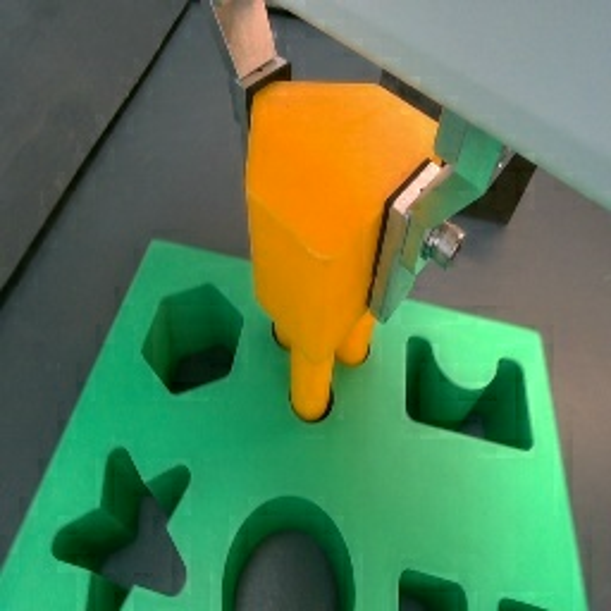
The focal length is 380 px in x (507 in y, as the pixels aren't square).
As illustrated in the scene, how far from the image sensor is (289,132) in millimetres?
127

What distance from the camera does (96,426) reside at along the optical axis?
0.171 meters

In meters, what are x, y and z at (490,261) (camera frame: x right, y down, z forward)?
(0.152, -0.028, 0.294)

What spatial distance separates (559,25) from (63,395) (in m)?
0.265

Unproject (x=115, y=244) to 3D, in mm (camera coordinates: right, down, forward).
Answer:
(-142, -37, 288)

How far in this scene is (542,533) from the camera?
158 mm

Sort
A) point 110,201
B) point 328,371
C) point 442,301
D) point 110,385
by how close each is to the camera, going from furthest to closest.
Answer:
point 110,201 → point 442,301 → point 110,385 → point 328,371

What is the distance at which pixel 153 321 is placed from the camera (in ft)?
0.657

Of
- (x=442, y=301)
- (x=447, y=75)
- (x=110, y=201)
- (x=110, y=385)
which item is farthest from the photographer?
(x=110, y=201)

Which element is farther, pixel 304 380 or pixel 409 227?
pixel 304 380

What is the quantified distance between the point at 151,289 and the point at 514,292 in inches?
10.05

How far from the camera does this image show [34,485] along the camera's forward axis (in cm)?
20.6

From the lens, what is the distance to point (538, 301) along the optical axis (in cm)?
27.7

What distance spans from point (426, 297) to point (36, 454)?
26.2 cm

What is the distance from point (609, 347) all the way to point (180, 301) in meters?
0.291

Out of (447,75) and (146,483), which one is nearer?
(447,75)

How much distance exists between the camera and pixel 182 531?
6.03 inches

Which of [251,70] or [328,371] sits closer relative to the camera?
[251,70]

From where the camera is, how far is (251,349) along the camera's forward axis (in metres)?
0.193

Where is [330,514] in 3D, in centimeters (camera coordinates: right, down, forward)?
(1.4, 6.6, 15.8)

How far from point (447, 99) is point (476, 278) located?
0.783 feet

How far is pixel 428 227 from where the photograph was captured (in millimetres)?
105

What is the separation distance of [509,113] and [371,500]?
13.1 cm
